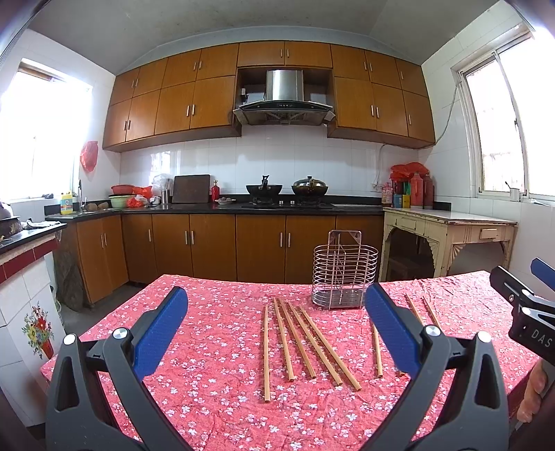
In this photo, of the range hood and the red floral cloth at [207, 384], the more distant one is the range hood.
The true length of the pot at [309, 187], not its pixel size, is thirty-one centimetres.
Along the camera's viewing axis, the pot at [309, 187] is one hundred seventy-three centimetres out.
